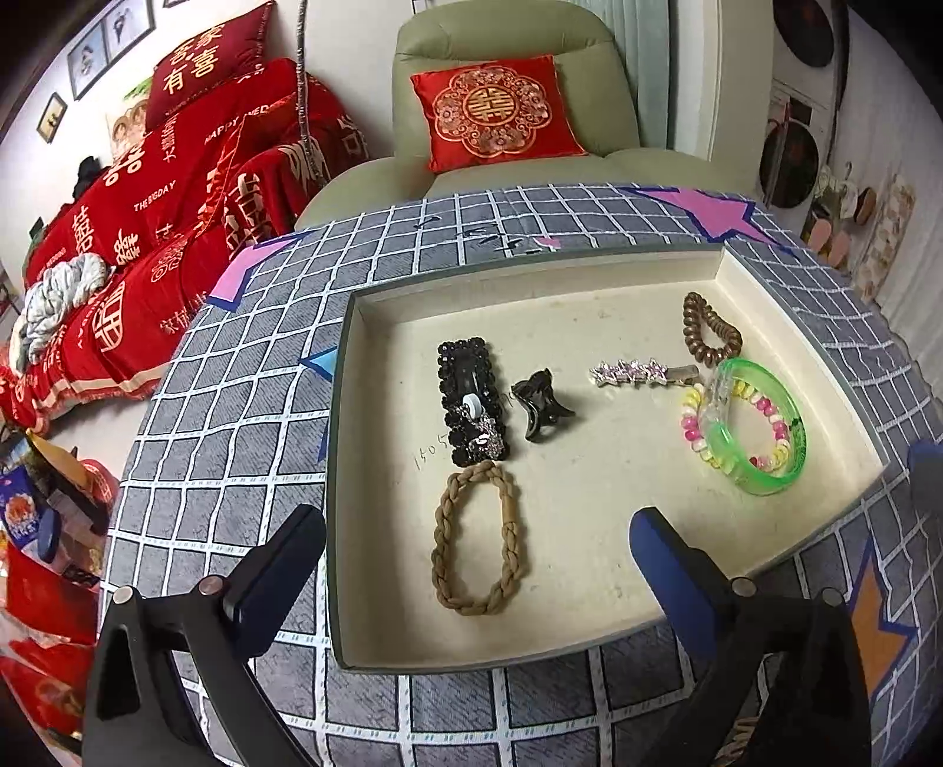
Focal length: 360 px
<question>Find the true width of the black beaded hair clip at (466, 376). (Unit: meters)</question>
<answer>0.03</answer>
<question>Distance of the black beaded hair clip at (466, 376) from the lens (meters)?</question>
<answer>0.19</answer>
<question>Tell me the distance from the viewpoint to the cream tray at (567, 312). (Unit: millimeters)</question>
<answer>229</answer>
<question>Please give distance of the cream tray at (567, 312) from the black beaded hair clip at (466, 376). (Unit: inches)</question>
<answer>3</answer>
